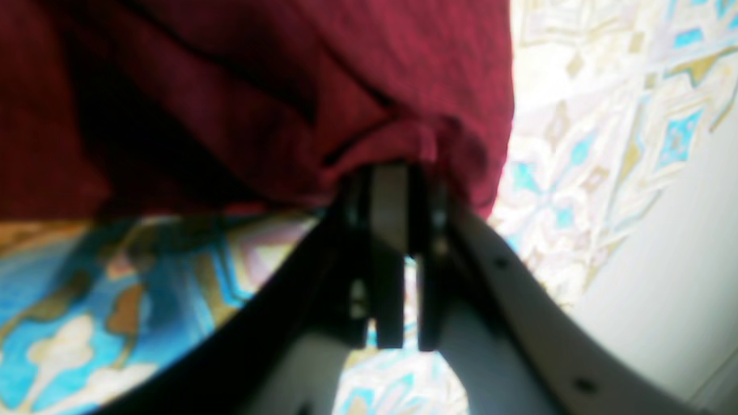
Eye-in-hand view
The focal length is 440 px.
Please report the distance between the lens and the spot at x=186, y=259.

11.3 cm.

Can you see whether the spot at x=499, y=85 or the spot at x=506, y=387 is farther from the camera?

The spot at x=499, y=85.

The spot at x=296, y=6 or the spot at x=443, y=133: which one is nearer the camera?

The spot at x=296, y=6.

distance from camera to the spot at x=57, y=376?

11.0 cm.

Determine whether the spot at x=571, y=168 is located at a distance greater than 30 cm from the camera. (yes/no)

No.

